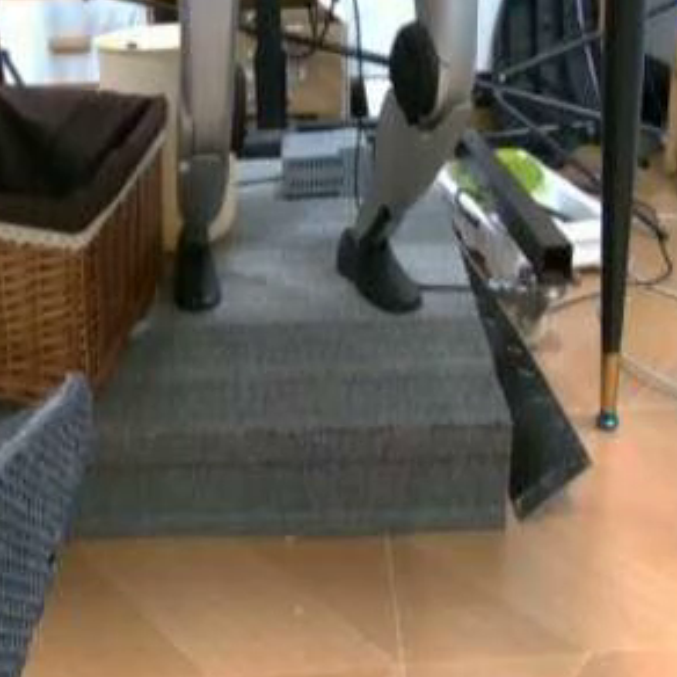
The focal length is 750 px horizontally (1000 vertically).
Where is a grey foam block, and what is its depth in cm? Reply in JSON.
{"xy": [295, 374], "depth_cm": 103.8}
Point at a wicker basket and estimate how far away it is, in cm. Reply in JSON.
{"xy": [17, 239], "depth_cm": 90.1}
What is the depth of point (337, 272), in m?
1.29
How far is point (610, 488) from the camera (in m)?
1.02
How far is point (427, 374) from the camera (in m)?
1.02
